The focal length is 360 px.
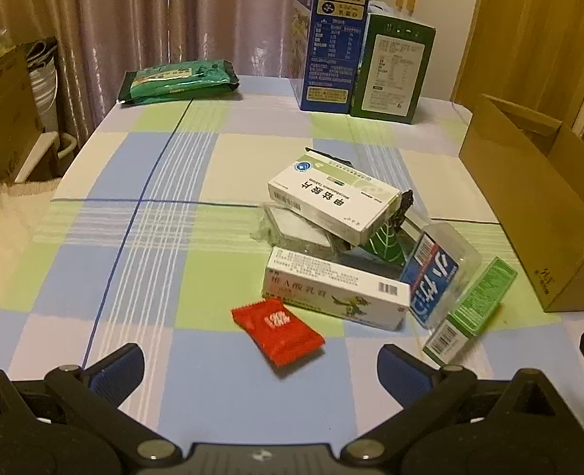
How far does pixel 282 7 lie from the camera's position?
1.279 meters

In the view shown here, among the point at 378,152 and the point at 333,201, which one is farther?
the point at 378,152

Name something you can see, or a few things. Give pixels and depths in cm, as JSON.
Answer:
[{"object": "white medicine box", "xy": [333, 201], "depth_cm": 34.4}, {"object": "red sachet", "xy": [277, 331], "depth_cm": 27.2}, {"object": "open cardboard box", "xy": [552, 204], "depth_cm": 34.4}, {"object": "green box", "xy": [470, 311], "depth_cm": 26.4}, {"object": "green wipes pack", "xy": [177, 82], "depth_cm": 58.5}, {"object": "long white box", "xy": [335, 293], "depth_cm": 29.6}]

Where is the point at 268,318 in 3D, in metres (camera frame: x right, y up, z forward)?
(-0.019, -0.065, 0.283)

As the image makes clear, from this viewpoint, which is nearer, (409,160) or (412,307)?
(412,307)

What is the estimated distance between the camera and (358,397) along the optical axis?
260 mm

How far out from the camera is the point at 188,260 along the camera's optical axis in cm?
34.6

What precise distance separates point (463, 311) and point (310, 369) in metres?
0.134

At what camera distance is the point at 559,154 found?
1.749 feet

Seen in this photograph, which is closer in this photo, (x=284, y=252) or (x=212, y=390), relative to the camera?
(x=212, y=390)

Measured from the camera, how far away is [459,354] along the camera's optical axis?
29.6 cm

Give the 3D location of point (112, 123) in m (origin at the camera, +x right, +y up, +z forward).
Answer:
(-0.300, 0.199, 0.532)

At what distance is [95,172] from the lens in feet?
1.416

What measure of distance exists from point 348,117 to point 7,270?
0.790m

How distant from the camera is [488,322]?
328 mm

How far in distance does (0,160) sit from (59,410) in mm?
1155

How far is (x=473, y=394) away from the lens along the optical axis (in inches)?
3.18

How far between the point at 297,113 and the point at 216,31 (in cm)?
100.8
